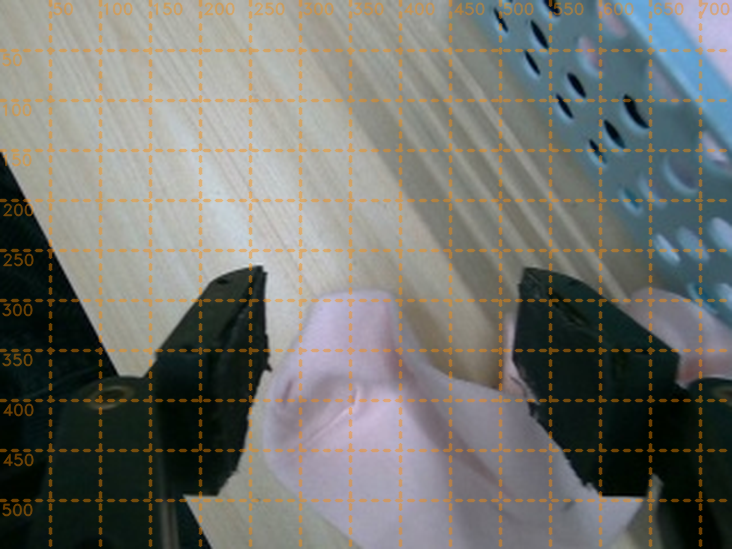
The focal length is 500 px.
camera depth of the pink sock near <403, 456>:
0.15 meters
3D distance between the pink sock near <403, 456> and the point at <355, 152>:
0.10 meters
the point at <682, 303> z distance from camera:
0.13 meters
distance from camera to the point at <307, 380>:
0.15 meters
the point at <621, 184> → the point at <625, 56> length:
0.05 meters
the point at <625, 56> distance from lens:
0.09 meters
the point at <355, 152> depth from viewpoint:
0.17 meters
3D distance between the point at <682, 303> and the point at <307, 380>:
0.10 meters
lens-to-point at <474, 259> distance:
0.16 meters
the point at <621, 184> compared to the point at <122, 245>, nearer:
The point at <621, 184>
